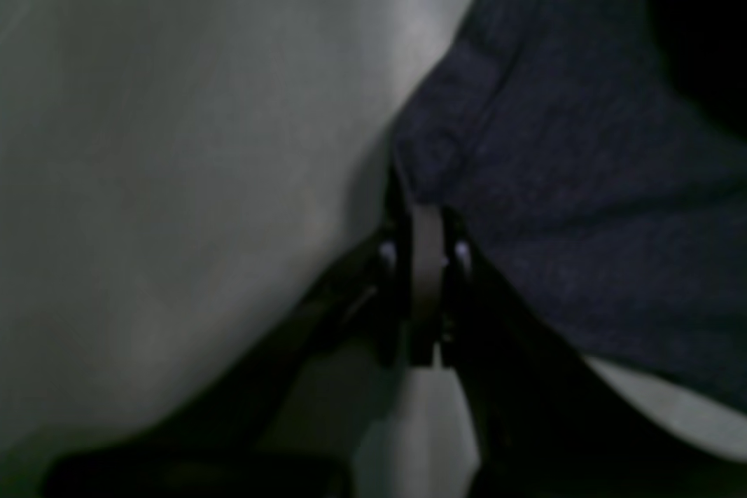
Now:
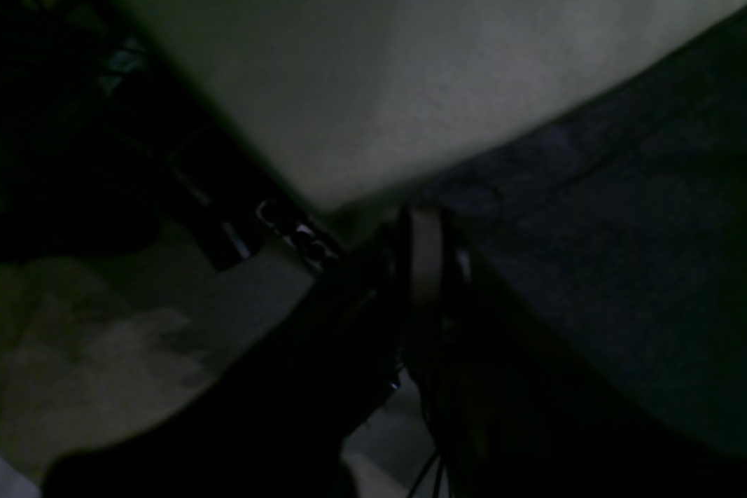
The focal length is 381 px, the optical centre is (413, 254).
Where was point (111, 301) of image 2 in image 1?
out of view
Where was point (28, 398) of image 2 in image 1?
out of view
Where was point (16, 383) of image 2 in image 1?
out of view
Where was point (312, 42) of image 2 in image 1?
out of view
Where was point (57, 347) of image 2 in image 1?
out of view
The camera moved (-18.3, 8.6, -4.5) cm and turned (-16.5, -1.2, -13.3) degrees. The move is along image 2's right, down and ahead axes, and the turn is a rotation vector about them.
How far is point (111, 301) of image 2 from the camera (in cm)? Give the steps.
Same point in image 1: out of view, so can't triangulate
Depth ~ 85.9 cm
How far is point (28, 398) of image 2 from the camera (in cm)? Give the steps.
Same point in image 1: out of view, so can't triangulate
Depth ~ 87.0 cm
